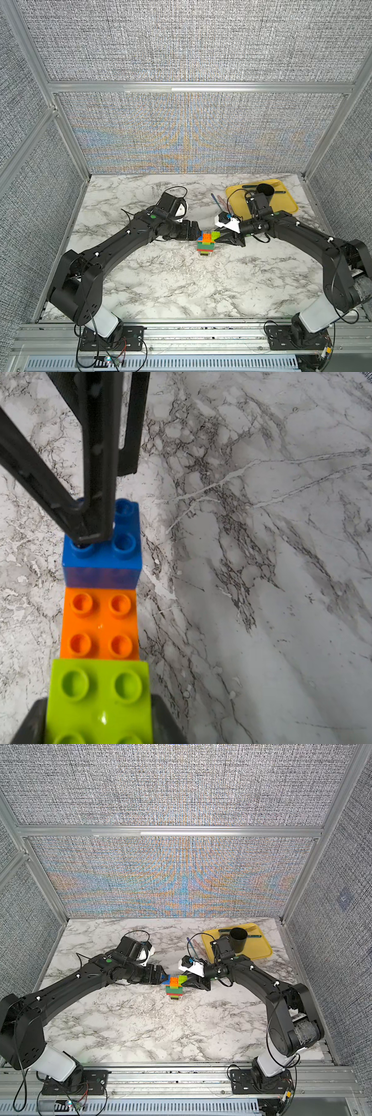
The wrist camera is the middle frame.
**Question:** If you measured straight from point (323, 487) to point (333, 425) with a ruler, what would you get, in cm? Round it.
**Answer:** 13

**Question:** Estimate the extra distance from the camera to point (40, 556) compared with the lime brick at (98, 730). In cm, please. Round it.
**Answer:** 17

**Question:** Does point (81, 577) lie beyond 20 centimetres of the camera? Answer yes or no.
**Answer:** no

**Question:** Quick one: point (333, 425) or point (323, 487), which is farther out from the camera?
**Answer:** point (333, 425)

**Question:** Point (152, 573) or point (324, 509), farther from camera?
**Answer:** point (324, 509)

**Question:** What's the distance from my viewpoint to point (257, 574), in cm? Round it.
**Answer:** 31

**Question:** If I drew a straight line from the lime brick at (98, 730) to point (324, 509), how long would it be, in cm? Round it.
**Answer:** 37

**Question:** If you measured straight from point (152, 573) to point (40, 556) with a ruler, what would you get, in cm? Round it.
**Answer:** 11

